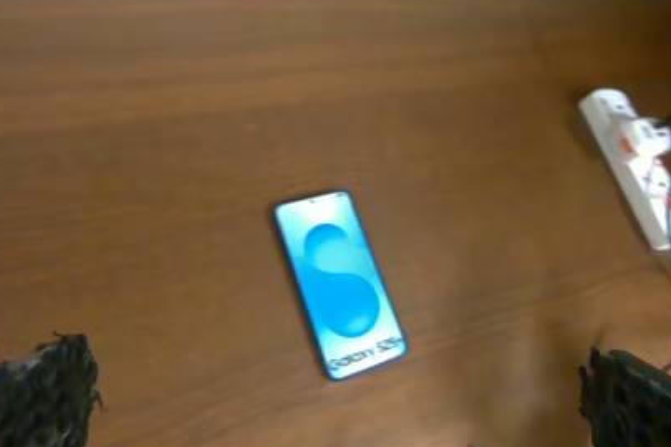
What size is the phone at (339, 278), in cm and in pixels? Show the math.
Real span ≈ 15.6 cm
Opposite edges: (312, 197), (369, 366)
Span in the image = √((369 - 312)² + (366 - 197)²) = 178 px
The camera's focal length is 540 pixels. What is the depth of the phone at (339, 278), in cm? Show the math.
Distance from the camera = focal length × real span / span in the image = 540 × 15.6 / 178 = 47.3 cm
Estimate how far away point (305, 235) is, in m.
0.48
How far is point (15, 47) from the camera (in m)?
0.47
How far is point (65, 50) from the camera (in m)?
0.48
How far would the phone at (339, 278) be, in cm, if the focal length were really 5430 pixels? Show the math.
Distance from the camera = focal length × real span / span in the image = 5430 × 15.6 / 178 = 475.9 cm
